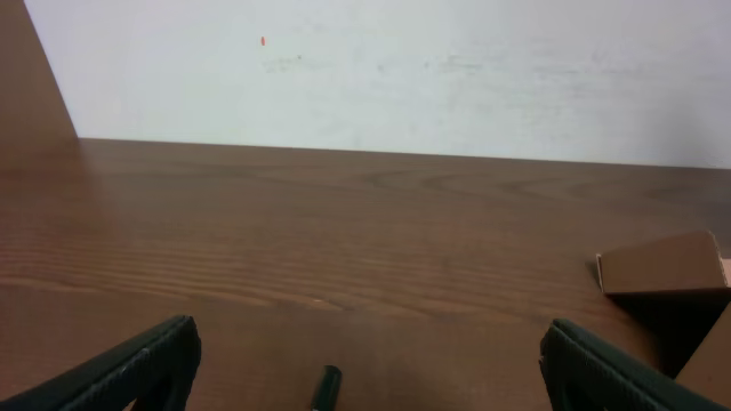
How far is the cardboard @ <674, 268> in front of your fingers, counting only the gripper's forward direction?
About 0.142 m along the axis.
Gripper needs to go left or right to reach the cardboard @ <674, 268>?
Hmm, right.
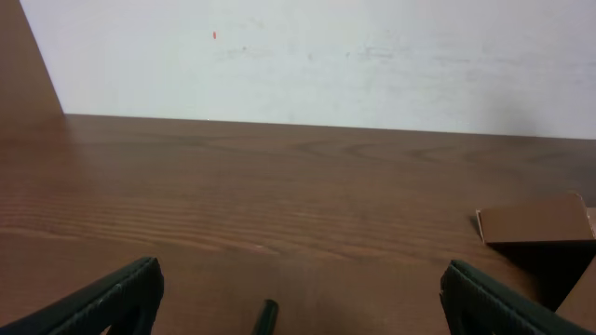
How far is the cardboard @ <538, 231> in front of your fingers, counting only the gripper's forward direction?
About 0.150 m along the axis.
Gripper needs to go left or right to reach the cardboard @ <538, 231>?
Hmm, right.
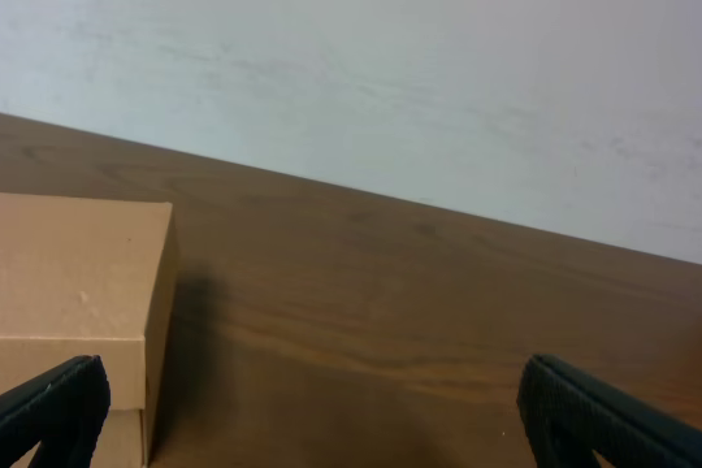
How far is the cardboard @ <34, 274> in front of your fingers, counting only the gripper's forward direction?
About 0.107 m along the axis.
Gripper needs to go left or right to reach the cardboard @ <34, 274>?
Hmm, left.
